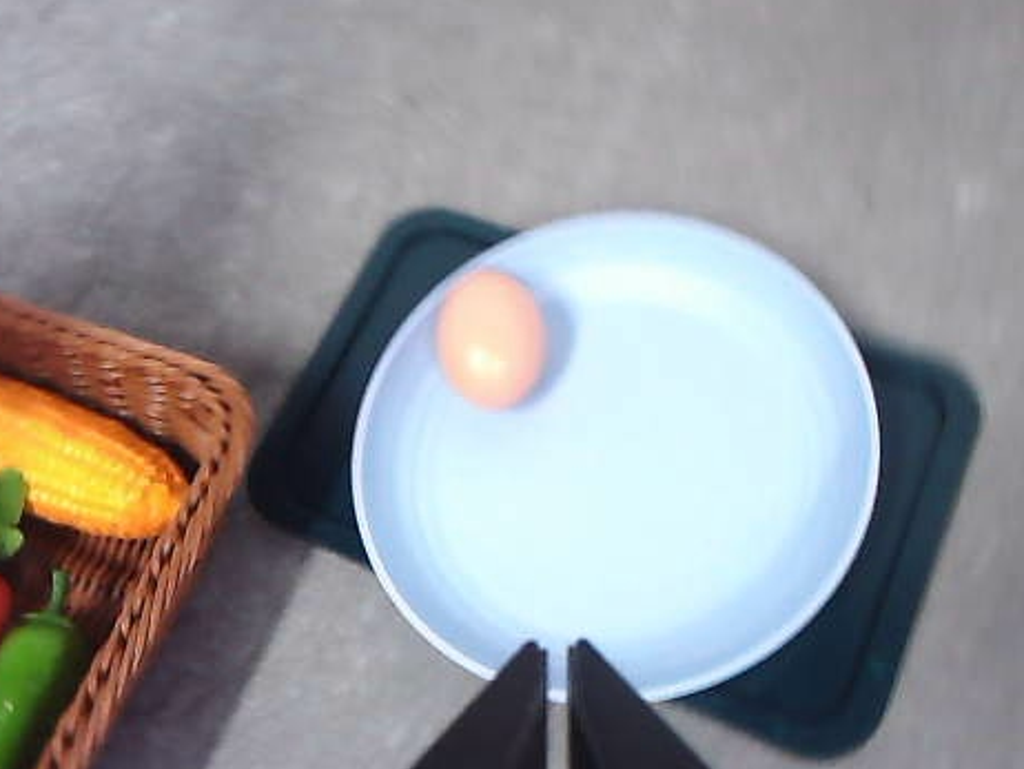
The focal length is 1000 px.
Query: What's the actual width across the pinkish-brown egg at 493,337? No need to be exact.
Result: Best guess: 0.04 m.
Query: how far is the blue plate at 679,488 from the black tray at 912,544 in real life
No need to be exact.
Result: approx 0.09 m
